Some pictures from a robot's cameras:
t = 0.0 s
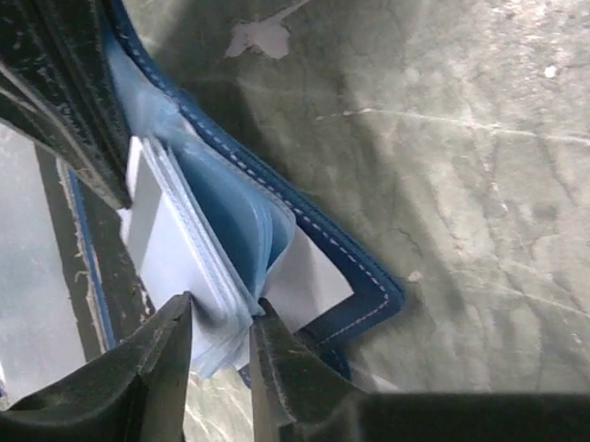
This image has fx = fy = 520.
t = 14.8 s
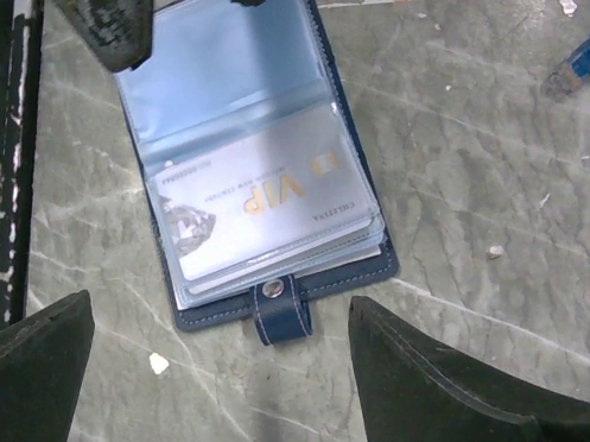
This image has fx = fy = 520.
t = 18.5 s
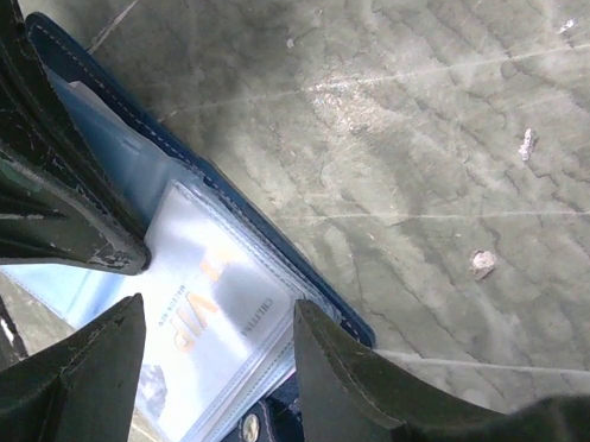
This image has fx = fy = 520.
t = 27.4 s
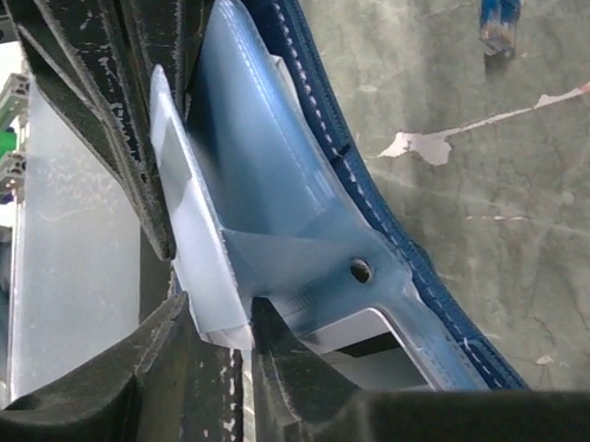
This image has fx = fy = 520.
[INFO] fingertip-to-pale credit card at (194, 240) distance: 31 millimetres
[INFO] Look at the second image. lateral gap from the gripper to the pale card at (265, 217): right 18 millimetres
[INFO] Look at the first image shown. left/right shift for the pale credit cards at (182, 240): left 9 millimetres
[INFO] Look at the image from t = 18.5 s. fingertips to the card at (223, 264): 14 millimetres
